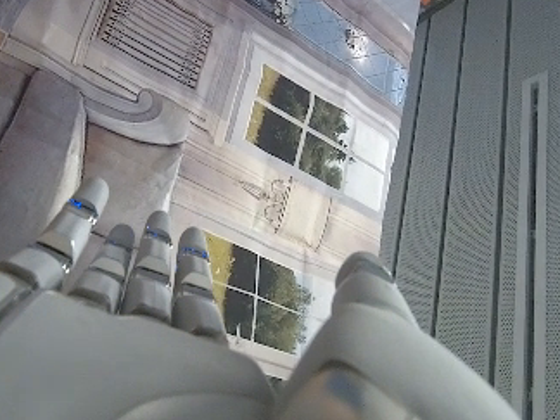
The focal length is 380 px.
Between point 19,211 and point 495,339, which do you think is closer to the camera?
point 19,211

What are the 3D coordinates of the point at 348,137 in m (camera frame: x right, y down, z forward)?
(0.135, -0.139, 0.849)

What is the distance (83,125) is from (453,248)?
1.21 m

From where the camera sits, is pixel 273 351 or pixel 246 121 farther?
pixel 246 121

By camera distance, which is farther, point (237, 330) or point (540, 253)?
point (540, 253)

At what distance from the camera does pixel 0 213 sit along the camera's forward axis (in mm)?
456

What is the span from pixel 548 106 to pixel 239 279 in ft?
3.75

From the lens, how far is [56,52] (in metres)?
0.55

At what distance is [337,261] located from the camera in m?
0.83

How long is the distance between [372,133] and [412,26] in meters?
0.29

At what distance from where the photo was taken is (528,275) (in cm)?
117.6

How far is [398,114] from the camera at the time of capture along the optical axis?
0.93m

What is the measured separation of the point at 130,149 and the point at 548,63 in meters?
1.33

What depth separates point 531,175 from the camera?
1.27 metres

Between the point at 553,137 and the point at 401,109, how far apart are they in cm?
59.7

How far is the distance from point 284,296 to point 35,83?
1.708ft

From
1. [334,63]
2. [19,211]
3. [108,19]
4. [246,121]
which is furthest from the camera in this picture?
[334,63]

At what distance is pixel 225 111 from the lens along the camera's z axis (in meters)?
0.71

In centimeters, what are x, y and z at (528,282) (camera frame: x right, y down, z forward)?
(66.1, 18.8, 116.9)

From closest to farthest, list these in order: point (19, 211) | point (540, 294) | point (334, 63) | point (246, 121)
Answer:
point (19, 211) < point (246, 121) < point (334, 63) < point (540, 294)

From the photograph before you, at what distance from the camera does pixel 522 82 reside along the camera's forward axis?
54.95 inches

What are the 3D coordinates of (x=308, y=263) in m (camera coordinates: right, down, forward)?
(0.051, 0.099, 0.777)

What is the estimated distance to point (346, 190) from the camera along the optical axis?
84.1 centimetres
